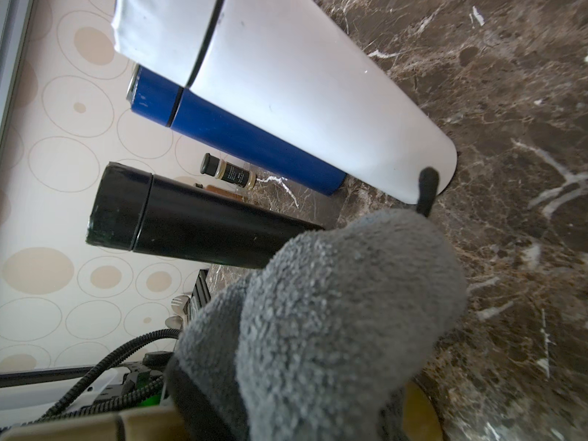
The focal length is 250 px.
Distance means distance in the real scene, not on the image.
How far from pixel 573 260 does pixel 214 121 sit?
0.269 m

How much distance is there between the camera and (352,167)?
0.169 metres

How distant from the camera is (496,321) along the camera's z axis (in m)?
0.153

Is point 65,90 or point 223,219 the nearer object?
point 223,219

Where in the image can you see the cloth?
(343, 305)

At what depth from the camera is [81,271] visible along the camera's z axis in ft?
1.990

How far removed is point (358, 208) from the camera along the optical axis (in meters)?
0.276

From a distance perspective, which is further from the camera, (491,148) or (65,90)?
(65,90)

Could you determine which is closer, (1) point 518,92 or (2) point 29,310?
(1) point 518,92

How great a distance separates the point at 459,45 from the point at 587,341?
23.3 cm

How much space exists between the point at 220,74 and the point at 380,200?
0.638ft

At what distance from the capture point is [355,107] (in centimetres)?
13.4

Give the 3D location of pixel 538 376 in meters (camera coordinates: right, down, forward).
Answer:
(0.141, 0.084, 0.132)

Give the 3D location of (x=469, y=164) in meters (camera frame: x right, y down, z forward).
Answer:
(0.141, -0.042, 0.186)

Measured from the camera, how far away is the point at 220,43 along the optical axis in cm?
9.8

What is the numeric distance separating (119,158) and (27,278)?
0.984 ft

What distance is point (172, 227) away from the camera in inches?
8.22

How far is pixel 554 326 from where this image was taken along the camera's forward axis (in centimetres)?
13.0
